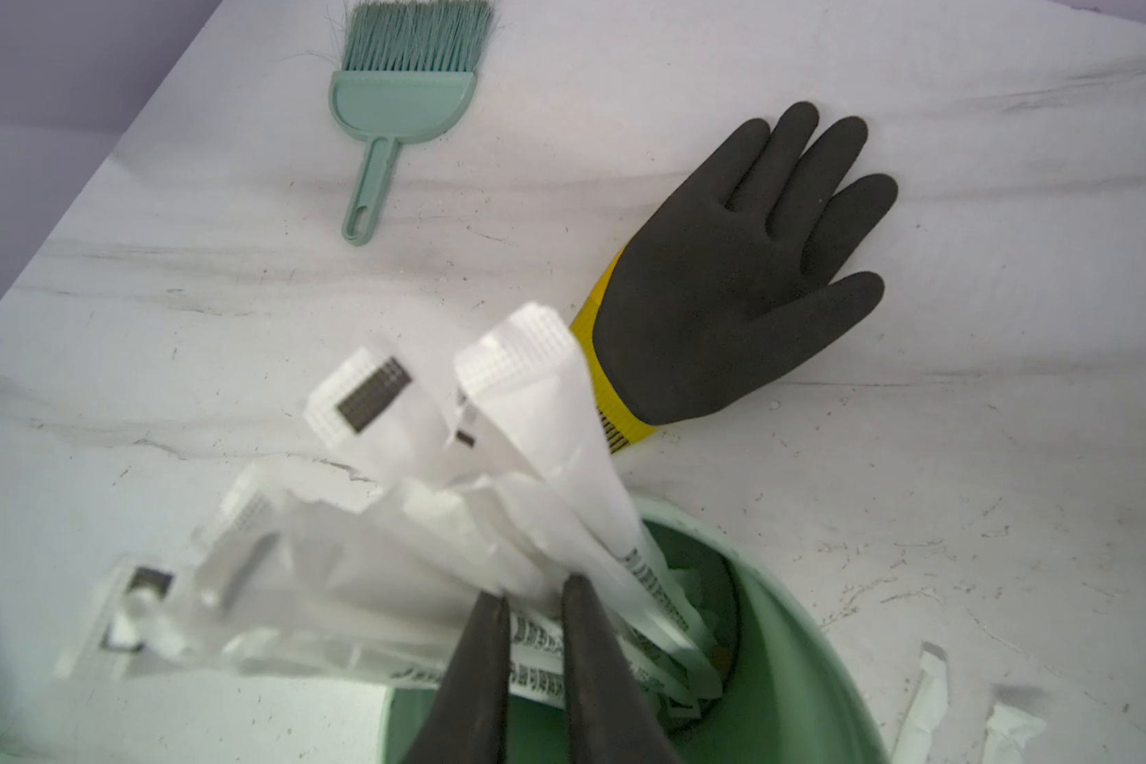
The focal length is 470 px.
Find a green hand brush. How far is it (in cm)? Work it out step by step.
Position in the image: (403, 83)
Edge pixels: (362, 244), (423, 0)
Size in the image = sqrt((423 - 362)**2 + (244 - 0)**2) = 252 px
Actual size ~ 19.1 cm
Depth = focal length * actual size / size in the image = 470 * 19.1 / 252 = 35.6 cm
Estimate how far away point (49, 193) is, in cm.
40.9
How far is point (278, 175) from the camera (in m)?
0.366
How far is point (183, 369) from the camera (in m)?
0.339
